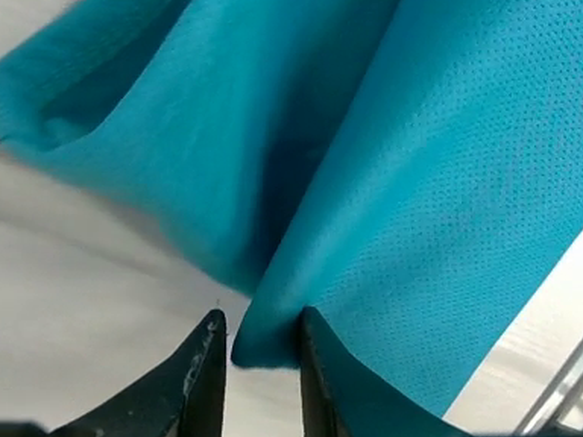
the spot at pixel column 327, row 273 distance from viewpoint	14.1 cm
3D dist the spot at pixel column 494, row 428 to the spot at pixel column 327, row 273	15.8 cm
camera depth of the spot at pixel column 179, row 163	13.0 cm
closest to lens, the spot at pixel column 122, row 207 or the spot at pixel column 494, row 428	the spot at pixel column 122, row 207
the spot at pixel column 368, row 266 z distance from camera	14.6 cm
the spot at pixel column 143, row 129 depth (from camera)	12.3 cm
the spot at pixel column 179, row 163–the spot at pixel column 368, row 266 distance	5.2 cm
